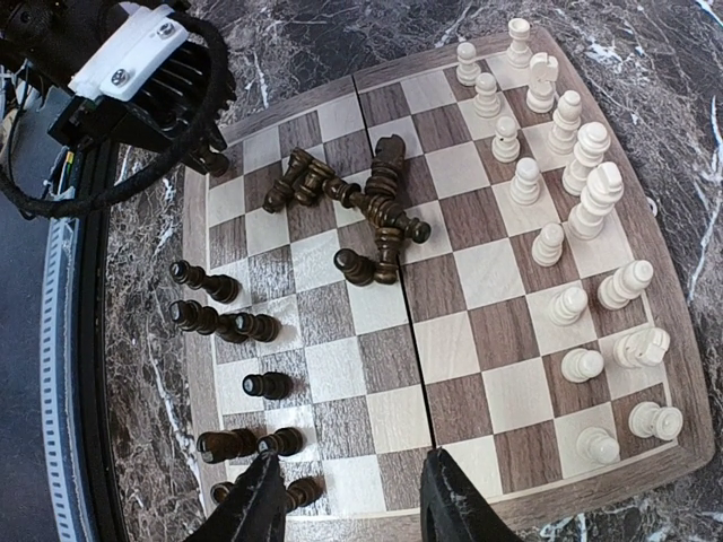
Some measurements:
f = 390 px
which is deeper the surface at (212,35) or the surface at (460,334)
The surface at (460,334)
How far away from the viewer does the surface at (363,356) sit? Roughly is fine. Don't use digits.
One hundred ninety-two millimetres
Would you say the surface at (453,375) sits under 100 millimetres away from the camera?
Nope
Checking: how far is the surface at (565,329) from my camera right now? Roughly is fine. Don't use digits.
One hundred sixty-four millimetres
